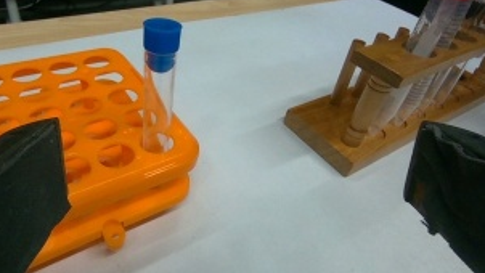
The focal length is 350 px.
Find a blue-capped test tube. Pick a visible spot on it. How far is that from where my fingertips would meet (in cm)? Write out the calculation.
Where the fingertips would meet: pixel (232, 142), depth ≈ 11.4 cm
Blue-capped test tube: pixel (161, 28), depth ≈ 14.4 cm
Forward = object depth - fingertip depth = 14.4 - 11.4 = 3.0 cm
Right of the fingertips ≈ -2.6 cm
Down from the fingertips ≈ -4.5 cm
Distance = sqrt(forward^2 + right^2 + down^2) = sqrt(3.0^2 + (-2.6)^2 + (-4.5)^2) = 6.0 cm
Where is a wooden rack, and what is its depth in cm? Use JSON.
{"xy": [331, 121], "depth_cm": 27.5}
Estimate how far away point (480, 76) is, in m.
0.349
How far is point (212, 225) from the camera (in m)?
0.207
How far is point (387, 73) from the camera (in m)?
0.204
